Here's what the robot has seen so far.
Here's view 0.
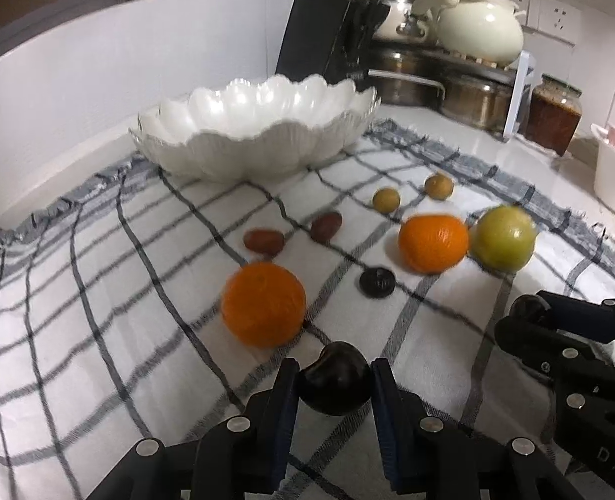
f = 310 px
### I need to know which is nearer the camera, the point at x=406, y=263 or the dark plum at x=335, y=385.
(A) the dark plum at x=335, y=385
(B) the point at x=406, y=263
A

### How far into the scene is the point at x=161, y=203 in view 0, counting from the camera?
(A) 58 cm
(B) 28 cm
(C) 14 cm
B

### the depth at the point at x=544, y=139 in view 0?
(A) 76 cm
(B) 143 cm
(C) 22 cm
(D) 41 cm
D

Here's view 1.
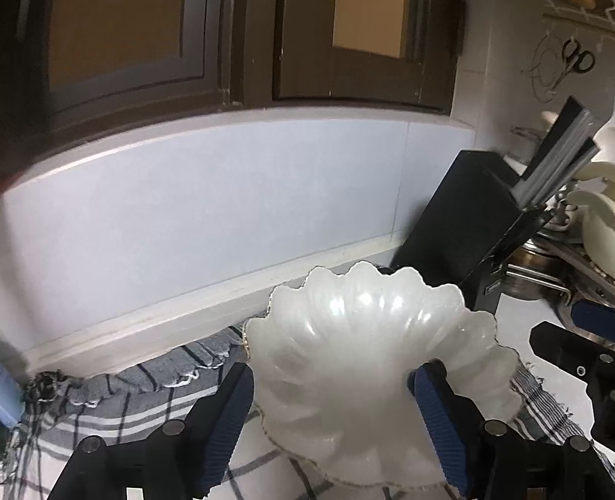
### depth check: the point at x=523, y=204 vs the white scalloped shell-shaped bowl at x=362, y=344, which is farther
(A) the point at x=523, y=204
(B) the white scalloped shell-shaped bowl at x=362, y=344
B

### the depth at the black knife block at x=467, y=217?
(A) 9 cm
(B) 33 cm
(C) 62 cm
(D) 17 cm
B

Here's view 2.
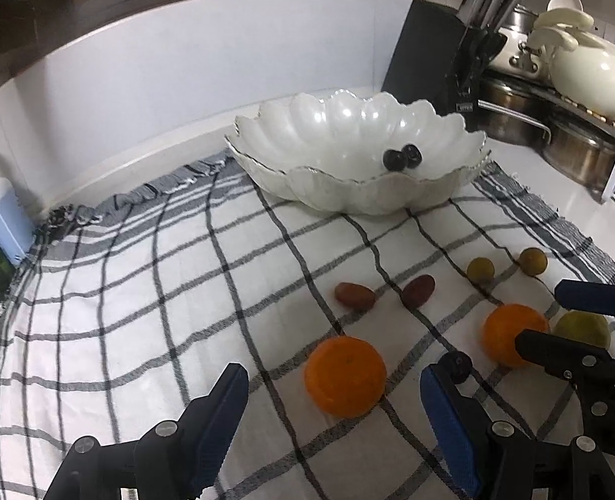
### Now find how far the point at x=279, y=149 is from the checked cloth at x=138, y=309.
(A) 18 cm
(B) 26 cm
B

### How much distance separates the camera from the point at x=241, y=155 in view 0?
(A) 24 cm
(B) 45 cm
A

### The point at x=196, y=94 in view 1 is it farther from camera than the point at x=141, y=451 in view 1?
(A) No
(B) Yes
B

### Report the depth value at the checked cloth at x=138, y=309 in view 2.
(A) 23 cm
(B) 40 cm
A

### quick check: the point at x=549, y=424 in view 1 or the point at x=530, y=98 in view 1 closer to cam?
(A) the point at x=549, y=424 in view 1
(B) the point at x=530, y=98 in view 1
A

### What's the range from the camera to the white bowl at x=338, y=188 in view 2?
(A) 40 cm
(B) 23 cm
B

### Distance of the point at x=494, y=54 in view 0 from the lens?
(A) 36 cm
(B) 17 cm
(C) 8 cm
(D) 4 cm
A

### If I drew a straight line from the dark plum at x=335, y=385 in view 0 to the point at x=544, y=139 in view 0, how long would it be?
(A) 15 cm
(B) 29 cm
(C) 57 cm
C

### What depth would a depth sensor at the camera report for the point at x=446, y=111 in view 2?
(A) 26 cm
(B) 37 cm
B

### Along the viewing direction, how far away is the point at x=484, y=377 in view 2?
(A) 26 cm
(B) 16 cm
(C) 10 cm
B

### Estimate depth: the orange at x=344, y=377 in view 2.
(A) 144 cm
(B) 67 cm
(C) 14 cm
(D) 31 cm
C

